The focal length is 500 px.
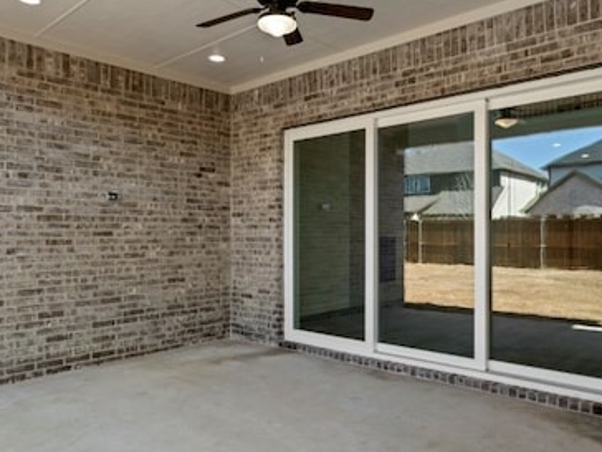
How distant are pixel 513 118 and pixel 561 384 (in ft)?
7.56

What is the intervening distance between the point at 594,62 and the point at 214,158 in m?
4.48

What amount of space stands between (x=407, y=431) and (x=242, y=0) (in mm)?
3639

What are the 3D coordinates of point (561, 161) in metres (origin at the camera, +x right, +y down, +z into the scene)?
(2.21, -0.55, 4.15)

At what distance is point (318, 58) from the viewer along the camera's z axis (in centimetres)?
567

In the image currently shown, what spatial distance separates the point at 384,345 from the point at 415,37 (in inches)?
124

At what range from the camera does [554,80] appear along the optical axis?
408cm

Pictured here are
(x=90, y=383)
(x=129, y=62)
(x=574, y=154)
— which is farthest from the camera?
(x=129, y=62)

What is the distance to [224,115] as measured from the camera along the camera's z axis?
6782 mm

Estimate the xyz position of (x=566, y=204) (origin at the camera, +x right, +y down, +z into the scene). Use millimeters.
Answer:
(2239, -182, 4122)

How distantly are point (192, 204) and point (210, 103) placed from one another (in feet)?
4.49

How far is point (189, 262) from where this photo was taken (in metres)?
6.35

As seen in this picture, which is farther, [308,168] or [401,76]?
[308,168]

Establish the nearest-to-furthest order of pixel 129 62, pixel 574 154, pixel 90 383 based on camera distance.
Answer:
1. pixel 574 154
2. pixel 90 383
3. pixel 129 62

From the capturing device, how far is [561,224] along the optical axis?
4149mm

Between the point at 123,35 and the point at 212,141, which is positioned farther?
the point at 212,141

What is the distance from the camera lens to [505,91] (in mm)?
4375

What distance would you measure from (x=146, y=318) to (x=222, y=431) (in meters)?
2.66

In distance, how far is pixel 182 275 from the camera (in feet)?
20.6

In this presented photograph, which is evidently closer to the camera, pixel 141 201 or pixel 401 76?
pixel 401 76

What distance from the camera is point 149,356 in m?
5.85

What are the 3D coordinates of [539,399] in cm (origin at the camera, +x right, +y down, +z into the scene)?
(198, 144, 407)

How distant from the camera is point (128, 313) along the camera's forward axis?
578 cm
